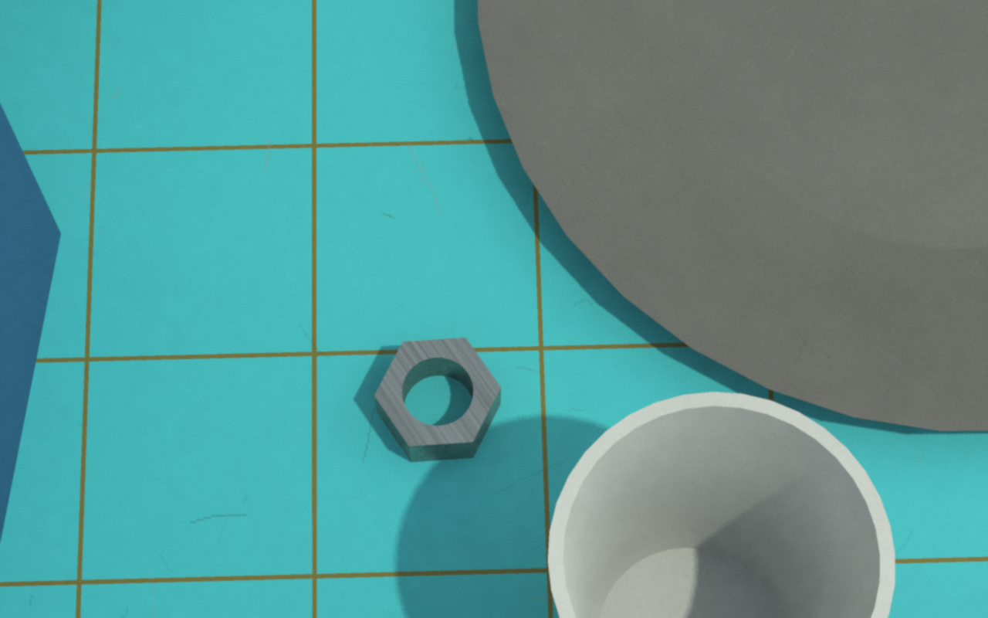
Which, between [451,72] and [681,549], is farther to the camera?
[451,72]

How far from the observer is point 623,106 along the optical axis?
567 mm

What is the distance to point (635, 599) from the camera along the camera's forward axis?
532 millimetres

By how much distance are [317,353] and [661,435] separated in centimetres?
11.2

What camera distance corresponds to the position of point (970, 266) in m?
0.558

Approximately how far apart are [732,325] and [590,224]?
0.137ft

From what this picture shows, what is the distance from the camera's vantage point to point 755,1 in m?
0.584

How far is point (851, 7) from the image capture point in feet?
1.915

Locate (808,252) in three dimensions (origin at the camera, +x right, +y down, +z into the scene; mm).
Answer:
(76, -14, 557)

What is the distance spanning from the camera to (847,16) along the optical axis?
583 millimetres

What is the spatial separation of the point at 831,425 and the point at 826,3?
0.361ft

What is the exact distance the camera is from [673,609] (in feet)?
1.742

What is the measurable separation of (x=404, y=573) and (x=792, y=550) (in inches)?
3.62

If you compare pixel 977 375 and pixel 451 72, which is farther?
pixel 451 72

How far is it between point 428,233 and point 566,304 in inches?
1.51

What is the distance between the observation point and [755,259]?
55.4 cm

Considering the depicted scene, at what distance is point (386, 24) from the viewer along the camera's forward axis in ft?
1.923

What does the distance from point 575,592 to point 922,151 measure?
0.161 meters

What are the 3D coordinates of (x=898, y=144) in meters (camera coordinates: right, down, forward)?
(0.100, -0.041, 0.571)

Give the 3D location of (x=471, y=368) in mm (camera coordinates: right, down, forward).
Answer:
(-5, 14, 541)
